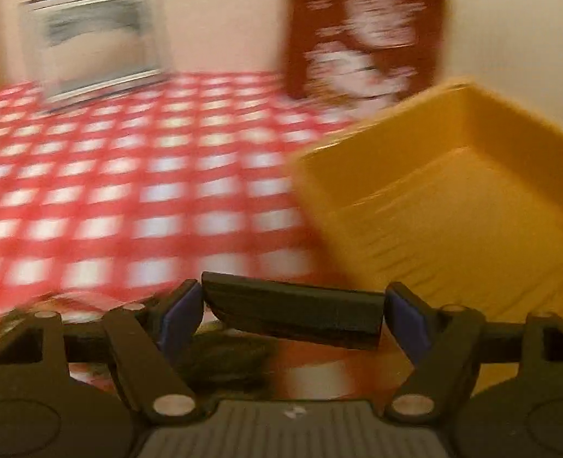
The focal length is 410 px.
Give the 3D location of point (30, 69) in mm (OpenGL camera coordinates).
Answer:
(-472, 284, -612)

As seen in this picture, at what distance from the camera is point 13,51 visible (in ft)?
1.923

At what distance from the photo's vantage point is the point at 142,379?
7.1cm

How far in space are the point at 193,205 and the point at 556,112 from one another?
0.902 m

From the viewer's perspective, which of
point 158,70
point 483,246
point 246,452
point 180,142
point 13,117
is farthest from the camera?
point 158,70

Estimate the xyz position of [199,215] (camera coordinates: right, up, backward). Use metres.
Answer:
(-0.073, 0.011, -0.357)

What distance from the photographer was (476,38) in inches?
26.78

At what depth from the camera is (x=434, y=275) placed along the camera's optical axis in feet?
0.963

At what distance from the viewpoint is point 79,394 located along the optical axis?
62 millimetres

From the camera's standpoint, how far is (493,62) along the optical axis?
0.714m

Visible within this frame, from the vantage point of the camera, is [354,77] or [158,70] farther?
[158,70]

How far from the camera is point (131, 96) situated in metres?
0.571

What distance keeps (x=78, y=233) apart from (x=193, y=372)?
0.187 meters

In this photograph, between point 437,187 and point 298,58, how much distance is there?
0.292 metres

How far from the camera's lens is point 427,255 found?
1.008ft

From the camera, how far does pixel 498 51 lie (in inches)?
27.57

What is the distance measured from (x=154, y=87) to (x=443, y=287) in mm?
528

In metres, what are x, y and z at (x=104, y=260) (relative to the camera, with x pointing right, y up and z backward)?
(-0.141, -0.028, -0.304)

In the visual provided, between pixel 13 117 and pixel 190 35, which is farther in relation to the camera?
pixel 190 35

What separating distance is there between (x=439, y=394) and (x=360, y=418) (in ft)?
0.051

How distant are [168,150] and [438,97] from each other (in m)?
0.296

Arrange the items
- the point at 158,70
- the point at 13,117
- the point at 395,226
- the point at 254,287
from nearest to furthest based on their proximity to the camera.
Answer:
the point at 254,287 < the point at 395,226 < the point at 13,117 < the point at 158,70

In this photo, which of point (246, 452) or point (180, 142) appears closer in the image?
point (246, 452)
